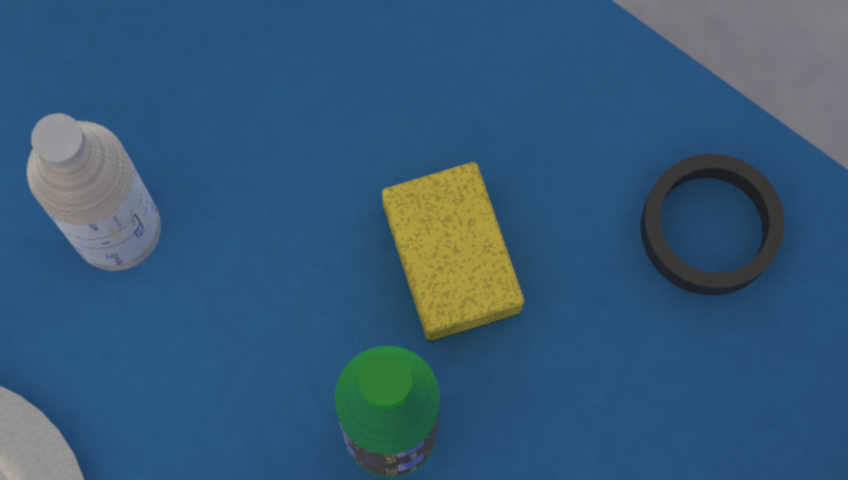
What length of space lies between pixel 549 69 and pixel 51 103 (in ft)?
1.19

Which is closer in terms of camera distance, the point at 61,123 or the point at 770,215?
the point at 61,123

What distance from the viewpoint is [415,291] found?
108.6cm

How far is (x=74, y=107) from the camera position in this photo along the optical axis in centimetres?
115.7

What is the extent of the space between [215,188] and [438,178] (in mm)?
162

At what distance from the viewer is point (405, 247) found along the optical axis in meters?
1.09

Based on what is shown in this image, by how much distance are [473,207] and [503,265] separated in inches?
1.80

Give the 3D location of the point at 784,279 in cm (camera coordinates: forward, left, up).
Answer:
(112.5, -25.3, -2.8)

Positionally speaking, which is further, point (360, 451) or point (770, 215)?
point (770, 215)

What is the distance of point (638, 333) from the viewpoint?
3.657ft

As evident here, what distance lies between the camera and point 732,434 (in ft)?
3.60

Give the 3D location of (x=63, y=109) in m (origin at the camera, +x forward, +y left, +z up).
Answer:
(1.156, 0.260, 0.094)

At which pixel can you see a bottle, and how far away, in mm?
[92, 192], 982 mm

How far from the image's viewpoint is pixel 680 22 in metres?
1.49

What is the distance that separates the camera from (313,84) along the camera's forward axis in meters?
1.16

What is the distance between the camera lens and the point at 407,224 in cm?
109.7

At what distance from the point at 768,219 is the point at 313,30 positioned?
354 mm

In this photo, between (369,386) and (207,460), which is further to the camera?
(207,460)
